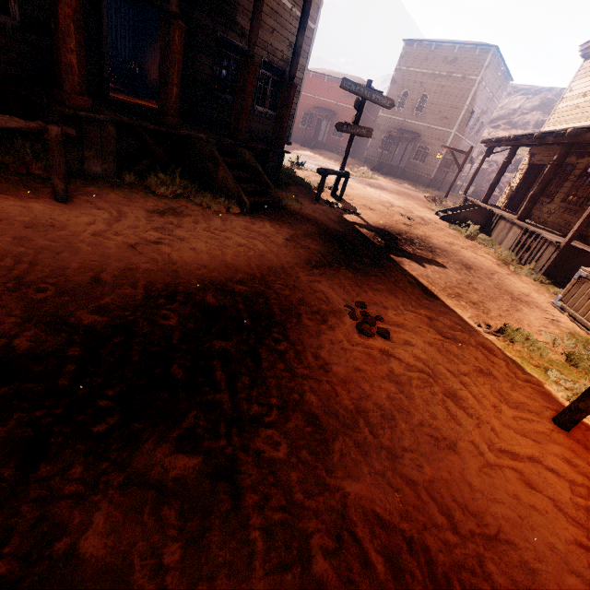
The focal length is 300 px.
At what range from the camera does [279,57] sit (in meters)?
10.6

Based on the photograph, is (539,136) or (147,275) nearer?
(147,275)

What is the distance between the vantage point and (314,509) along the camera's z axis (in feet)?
5.15

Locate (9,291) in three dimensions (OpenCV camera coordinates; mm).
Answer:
(-2231, -25, 2307)

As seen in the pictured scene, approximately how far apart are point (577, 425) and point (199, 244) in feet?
14.9

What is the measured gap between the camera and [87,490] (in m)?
1.38

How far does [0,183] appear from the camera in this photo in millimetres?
3869

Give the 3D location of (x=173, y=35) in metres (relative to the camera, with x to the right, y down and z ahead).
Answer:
(-2.11, -4.51, 5.12)

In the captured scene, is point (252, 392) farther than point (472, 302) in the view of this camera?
No

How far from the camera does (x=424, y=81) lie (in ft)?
89.2

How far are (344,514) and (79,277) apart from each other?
2.82 m

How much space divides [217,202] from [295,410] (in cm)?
473

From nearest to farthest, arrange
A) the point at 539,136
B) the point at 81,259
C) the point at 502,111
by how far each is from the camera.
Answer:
1. the point at 81,259
2. the point at 539,136
3. the point at 502,111

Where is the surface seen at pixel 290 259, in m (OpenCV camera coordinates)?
(-0.06, -0.53, 4.38)

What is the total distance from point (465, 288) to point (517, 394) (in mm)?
2920

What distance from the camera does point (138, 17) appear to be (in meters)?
16.0

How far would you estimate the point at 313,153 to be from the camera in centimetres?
2700

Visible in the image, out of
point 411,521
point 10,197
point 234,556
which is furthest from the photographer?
point 10,197

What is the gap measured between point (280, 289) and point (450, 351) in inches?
81.9

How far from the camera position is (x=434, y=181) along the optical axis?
29344mm

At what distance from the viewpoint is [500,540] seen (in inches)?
67.0

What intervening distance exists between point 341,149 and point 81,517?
37.0m

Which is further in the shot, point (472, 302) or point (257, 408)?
point (472, 302)
